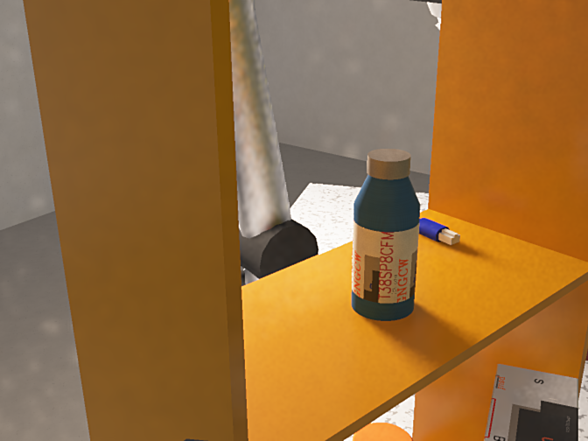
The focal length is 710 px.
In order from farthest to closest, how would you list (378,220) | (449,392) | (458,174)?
1. (449,392)
2. (458,174)
3. (378,220)

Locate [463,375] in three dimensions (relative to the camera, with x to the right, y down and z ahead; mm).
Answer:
(178, 163, 748)

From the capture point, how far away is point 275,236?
106.0cm

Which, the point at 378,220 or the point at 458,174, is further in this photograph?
the point at 458,174

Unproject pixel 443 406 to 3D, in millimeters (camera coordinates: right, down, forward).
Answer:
(164, 205, 783)

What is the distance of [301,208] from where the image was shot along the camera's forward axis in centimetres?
155.4

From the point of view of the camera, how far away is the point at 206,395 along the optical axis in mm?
357

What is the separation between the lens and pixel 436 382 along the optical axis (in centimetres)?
78.1

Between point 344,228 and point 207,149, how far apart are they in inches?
45.88

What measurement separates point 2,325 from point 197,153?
106.52 inches

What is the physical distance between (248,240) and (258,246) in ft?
0.099

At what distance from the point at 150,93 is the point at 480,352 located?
0.514 m

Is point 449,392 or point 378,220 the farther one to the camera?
point 449,392

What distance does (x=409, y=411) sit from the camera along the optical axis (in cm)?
91.1

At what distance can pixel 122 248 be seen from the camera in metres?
0.382

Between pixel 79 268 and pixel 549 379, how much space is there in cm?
32.0

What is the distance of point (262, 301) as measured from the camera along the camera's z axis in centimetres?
54.9

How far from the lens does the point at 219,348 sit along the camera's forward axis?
333 millimetres

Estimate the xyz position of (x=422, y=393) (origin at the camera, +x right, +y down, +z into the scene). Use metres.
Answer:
(0.144, 0.195, 0.802)

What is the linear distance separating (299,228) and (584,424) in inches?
18.47

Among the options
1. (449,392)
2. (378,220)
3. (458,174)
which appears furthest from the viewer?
(449,392)

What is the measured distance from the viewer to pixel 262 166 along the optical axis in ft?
3.378
